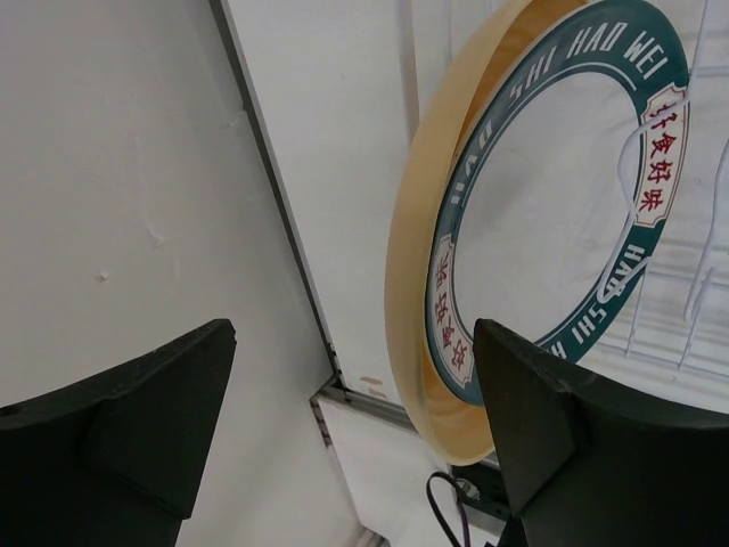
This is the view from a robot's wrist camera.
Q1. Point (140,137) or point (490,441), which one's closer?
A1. point (490,441)

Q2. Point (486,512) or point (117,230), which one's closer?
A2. point (117,230)

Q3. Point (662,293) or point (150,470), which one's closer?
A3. point (150,470)

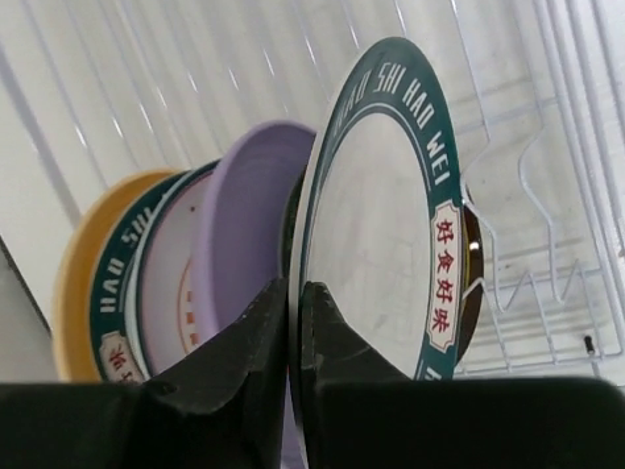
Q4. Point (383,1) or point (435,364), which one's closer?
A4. point (435,364)

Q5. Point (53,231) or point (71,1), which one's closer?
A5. point (71,1)

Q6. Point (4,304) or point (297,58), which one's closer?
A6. point (297,58)

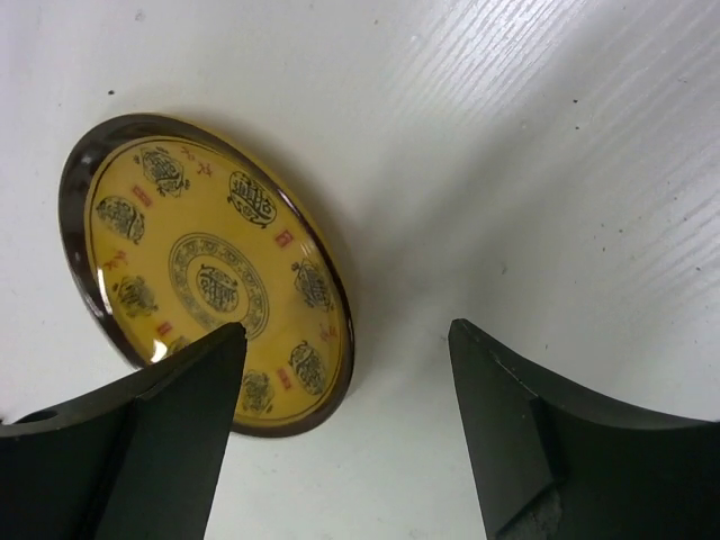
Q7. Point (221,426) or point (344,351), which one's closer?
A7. point (221,426)

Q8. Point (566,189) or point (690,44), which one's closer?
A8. point (690,44)

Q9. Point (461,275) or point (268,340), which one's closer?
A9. point (461,275)

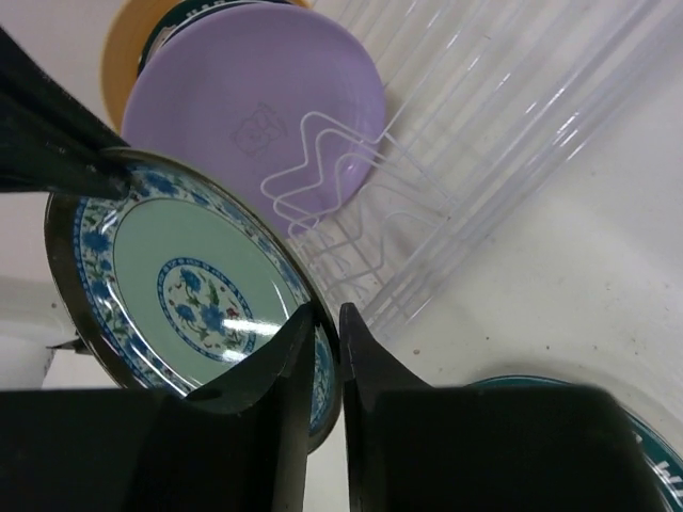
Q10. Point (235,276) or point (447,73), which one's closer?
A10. point (235,276)

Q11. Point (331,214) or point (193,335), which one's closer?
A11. point (193,335)

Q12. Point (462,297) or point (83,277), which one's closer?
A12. point (83,277)

